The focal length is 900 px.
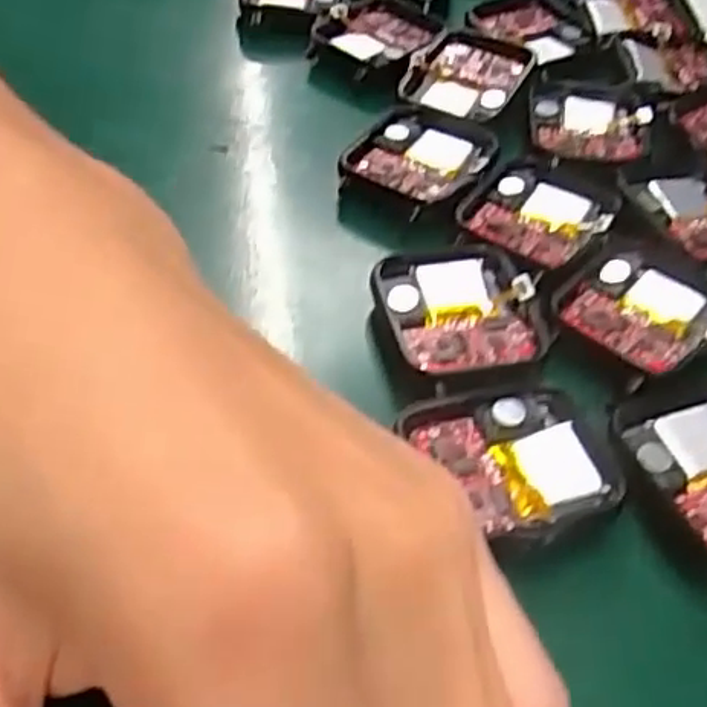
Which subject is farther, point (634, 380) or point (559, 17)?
point (559, 17)

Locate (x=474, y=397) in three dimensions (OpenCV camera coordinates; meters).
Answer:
(0.027, 0.010, 0.201)

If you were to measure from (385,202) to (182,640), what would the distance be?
0.580ft

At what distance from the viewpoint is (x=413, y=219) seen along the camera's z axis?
0.249 metres

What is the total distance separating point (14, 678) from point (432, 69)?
0.784 ft

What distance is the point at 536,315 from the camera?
220mm

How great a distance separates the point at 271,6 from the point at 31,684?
27.1 cm

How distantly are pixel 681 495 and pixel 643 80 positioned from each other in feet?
0.550

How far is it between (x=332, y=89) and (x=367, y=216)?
0.239 feet

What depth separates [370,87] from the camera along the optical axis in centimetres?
29.3

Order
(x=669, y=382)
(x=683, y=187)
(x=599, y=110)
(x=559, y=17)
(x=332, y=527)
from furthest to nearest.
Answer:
1. (x=559, y=17)
2. (x=599, y=110)
3. (x=683, y=187)
4. (x=669, y=382)
5. (x=332, y=527)

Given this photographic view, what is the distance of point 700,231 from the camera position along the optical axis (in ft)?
0.817

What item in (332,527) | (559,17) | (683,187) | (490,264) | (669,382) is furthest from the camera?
(559,17)

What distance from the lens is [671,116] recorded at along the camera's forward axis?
280mm

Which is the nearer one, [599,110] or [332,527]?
[332,527]

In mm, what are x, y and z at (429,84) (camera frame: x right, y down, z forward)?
(25, -89, 298)

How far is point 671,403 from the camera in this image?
0.670 feet

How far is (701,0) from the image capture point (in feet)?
1.213

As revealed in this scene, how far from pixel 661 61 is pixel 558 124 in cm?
5.7

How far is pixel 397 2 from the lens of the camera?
13.03 inches

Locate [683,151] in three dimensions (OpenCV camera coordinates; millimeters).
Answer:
(99, -60, 269)

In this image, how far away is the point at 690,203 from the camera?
259mm

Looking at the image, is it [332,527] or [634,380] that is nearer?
[332,527]
